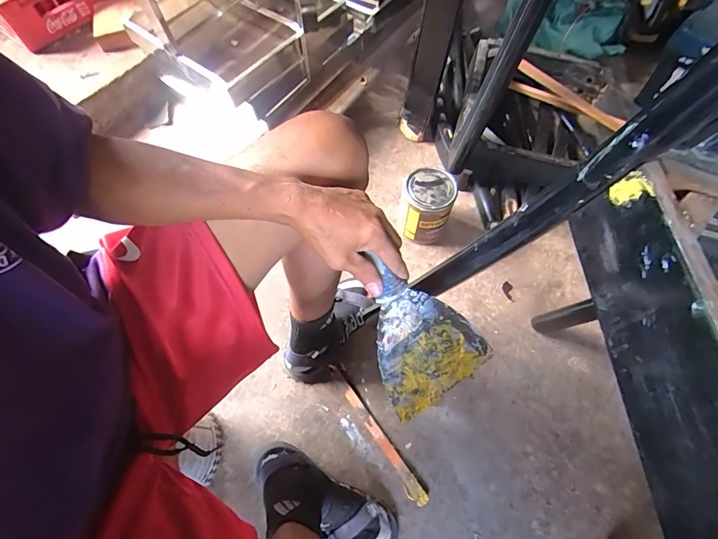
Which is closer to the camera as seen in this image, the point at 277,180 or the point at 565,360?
the point at 277,180

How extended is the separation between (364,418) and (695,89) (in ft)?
2.007

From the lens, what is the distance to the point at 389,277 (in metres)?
0.391

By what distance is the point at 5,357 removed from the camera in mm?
233

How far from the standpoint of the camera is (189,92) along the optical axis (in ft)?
3.253

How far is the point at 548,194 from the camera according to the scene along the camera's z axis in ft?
1.057

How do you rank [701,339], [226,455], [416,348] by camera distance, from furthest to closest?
[226,455]
[416,348]
[701,339]

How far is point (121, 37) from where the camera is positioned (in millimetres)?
932

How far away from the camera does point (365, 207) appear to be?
357 millimetres

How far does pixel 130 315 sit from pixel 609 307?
400mm

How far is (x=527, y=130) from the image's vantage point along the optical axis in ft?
3.360

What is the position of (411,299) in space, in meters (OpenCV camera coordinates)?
(0.054, 0.031, 0.400)

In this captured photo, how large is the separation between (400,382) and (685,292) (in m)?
0.232

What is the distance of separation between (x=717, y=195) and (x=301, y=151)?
343 mm

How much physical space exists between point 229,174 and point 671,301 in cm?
33.9

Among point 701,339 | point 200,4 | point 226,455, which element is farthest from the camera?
point 200,4

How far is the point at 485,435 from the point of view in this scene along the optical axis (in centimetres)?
66.7

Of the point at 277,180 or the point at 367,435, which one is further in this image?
the point at 367,435

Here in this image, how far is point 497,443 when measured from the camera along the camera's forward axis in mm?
661

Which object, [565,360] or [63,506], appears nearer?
[63,506]

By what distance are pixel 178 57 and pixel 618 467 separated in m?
1.127

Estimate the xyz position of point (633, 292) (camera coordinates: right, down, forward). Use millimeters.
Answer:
(184, 15, 259)

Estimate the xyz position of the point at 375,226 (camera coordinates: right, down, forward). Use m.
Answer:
(0.014, -0.038, 0.345)
